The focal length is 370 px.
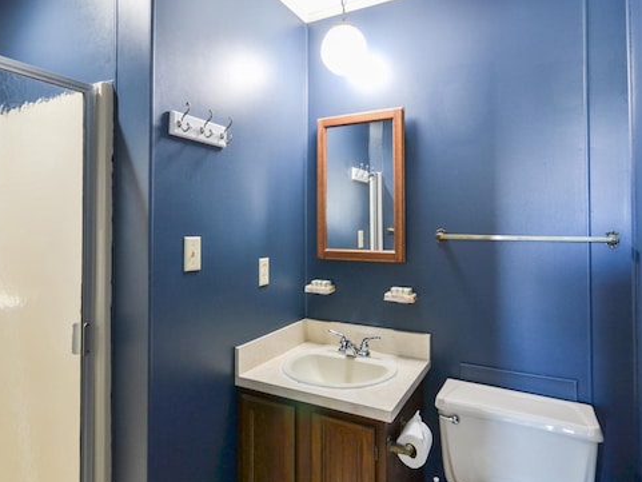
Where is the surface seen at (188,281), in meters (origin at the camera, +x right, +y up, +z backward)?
(-0.45, -0.14, -1.25)

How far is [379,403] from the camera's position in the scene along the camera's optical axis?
1.19 m

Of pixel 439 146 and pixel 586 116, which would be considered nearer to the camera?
pixel 586 116

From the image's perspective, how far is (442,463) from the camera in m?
1.54

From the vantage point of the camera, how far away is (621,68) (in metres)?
1.27

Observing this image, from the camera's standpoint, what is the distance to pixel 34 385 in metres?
1.16

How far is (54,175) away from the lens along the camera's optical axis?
1.17 m

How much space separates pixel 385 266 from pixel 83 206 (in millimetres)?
1192

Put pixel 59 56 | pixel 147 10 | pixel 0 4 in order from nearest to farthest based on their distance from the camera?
pixel 147 10 → pixel 59 56 → pixel 0 4

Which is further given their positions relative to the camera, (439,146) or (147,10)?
(439,146)

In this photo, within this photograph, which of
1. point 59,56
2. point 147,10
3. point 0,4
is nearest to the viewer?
point 147,10

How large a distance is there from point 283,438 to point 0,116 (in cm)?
137

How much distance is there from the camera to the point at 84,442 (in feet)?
3.89

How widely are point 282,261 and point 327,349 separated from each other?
48 cm

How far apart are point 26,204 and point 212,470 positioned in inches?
42.6

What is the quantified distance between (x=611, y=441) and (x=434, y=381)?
64 centimetres

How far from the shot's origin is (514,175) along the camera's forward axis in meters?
1.44

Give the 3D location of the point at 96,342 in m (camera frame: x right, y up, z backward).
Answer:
(-0.72, -0.33, -1.20)

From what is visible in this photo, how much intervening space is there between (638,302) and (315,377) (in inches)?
49.0

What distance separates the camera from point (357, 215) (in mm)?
1709

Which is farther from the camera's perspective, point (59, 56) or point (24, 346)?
point (59, 56)

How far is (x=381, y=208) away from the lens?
1.66m

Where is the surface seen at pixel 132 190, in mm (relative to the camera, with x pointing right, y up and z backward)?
(-592, 160, -1168)
